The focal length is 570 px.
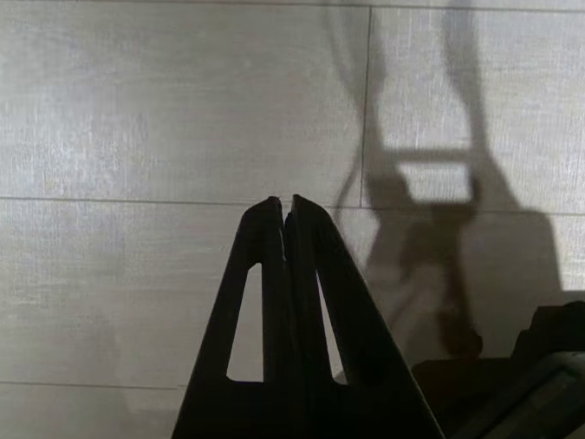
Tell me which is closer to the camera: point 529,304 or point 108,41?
point 108,41

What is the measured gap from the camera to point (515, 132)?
0.583 meters

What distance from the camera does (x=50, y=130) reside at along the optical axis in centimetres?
54.7

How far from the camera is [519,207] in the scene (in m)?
0.591

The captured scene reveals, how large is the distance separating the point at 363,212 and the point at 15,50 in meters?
0.382

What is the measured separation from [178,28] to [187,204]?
172 mm

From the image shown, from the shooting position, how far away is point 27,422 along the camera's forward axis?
56.9 centimetres

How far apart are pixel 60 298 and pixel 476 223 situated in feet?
1.410

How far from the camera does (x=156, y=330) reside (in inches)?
22.50

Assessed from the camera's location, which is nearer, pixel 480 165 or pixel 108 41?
pixel 108 41

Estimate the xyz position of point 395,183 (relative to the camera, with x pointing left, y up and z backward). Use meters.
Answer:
(-0.101, 0.036, -0.579)

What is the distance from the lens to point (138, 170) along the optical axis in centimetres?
55.8

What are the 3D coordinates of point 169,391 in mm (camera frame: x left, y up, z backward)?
(129, -180, -578)

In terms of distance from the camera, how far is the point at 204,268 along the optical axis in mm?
570

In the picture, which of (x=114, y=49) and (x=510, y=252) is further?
(x=510, y=252)

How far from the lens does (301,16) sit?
0.557 meters

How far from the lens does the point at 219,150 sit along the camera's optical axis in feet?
1.846

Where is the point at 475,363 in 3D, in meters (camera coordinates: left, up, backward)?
(-0.187, -0.148, -0.600)

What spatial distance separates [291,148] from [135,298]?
22.0 cm

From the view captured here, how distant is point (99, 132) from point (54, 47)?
93mm

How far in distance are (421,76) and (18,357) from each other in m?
0.499
